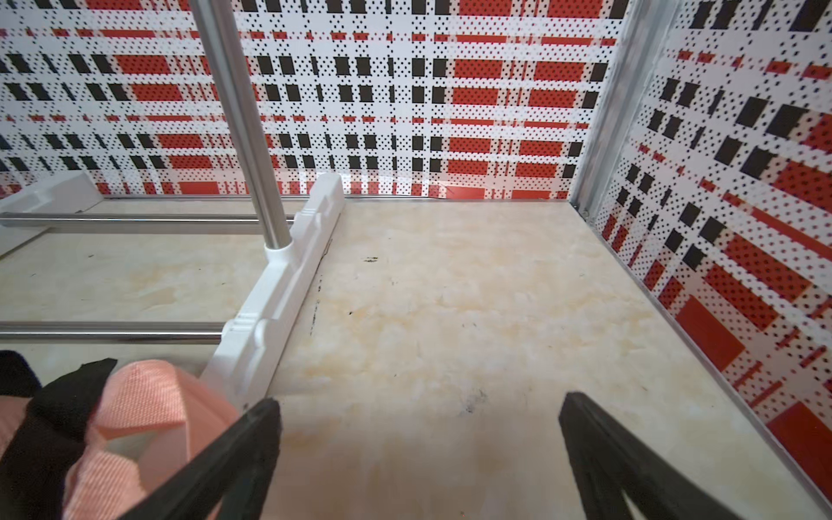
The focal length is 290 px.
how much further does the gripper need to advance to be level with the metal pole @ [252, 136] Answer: about 16.8 cm
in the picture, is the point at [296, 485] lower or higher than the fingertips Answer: lower
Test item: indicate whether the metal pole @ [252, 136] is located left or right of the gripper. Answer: left
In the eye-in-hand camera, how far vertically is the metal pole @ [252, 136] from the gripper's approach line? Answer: up by 6.5 cm
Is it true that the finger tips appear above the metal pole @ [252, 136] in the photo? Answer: no
